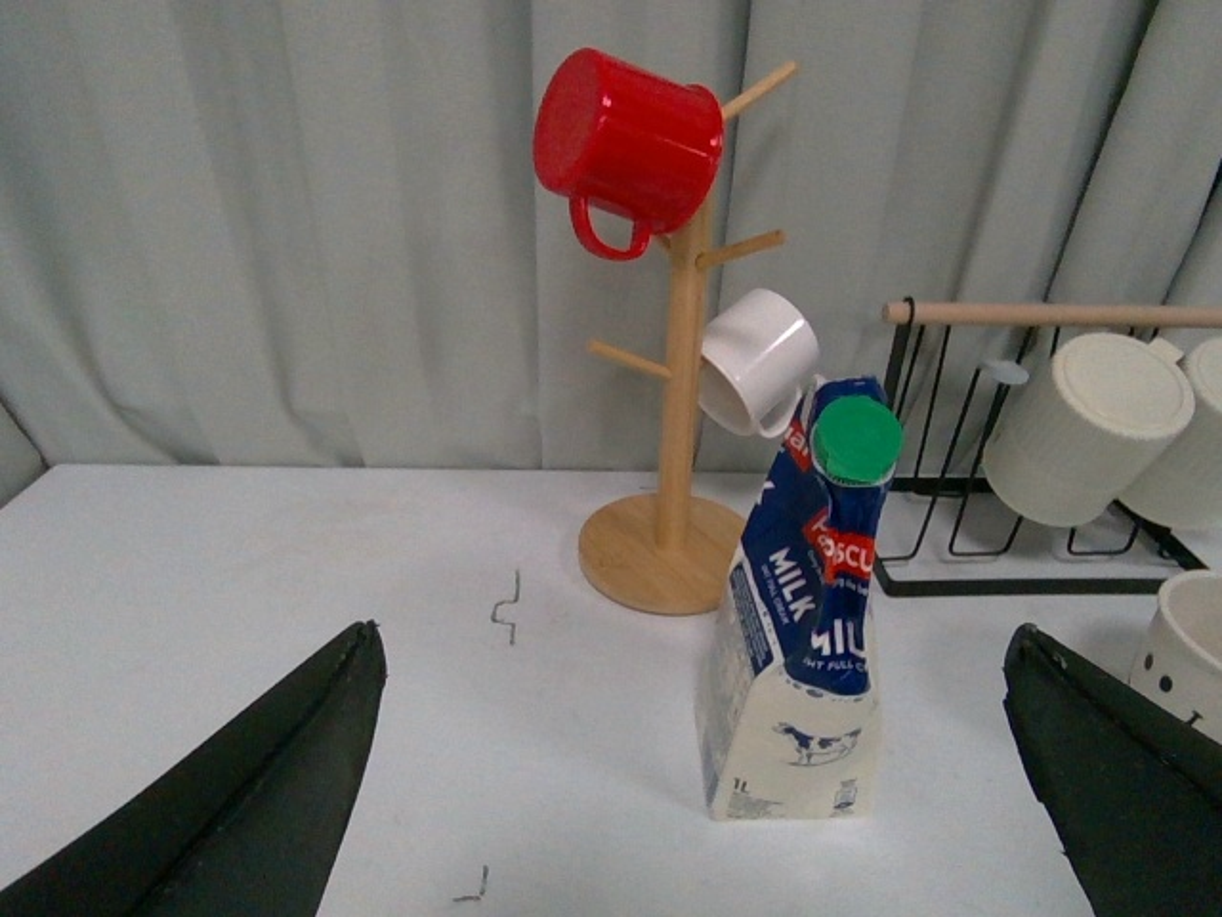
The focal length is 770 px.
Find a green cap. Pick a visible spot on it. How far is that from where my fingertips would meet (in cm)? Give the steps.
Where the fingertips would meet: pixel (677, 630), depth ≈ 10.2 cm
Green cap: pixel (860, 434), depth ≈ 26.8 cm
Forward = object depth − fingertip depth = 26.8 − 10.2 = 16.6 cm
Right of the fingertips ≈ 7.9 cm
Down from the fingertips ≈ -3.4 cm
Total distance = √(forward² + right² + down²) = √(16.6² + 7.9² + (-3.4)²) = 18.7 cm
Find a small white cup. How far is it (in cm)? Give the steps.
Location: (760, 344)
Edges: (721, 424), (788, 300)
Span in pixels = √((788 − 721)² + (424 − 300)²) = 141 px
Actual span ≈ 9.1 cm
Depth = focal length × actual span ÷ span in pixels = 770 × 9.1 ÷ 141 = 49.7 cm
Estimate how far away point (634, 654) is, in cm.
45.5
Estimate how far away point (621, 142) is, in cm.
34.3
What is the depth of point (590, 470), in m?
0.629
